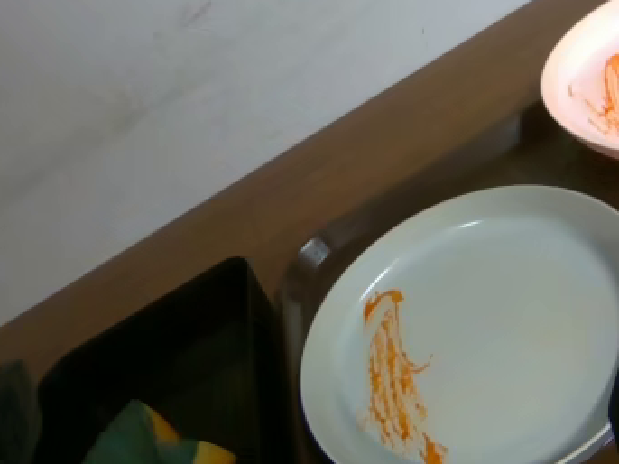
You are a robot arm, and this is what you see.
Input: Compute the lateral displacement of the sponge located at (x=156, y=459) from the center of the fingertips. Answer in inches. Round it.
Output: left by 4
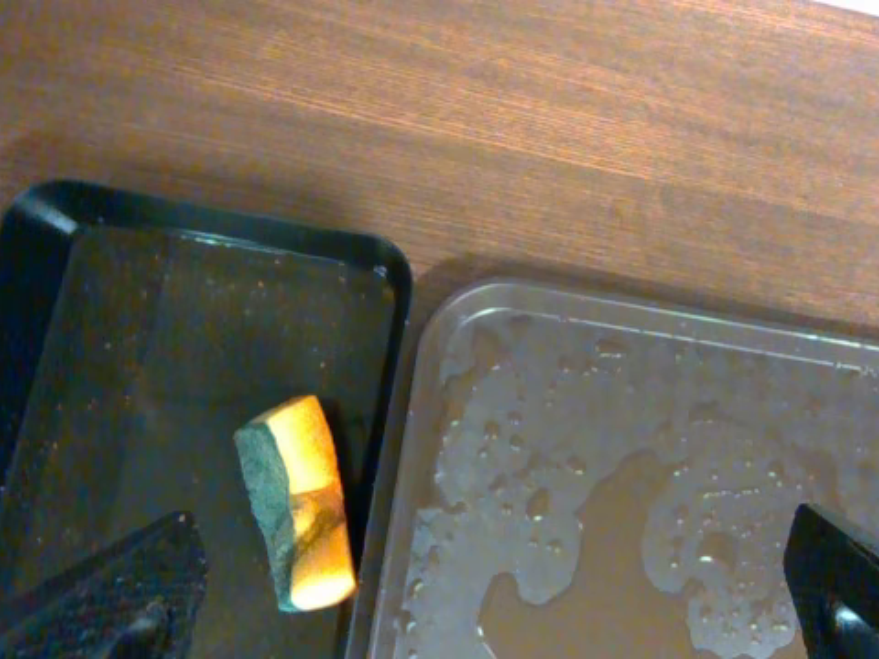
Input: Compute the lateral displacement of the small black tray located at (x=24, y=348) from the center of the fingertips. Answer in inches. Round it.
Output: left by 9
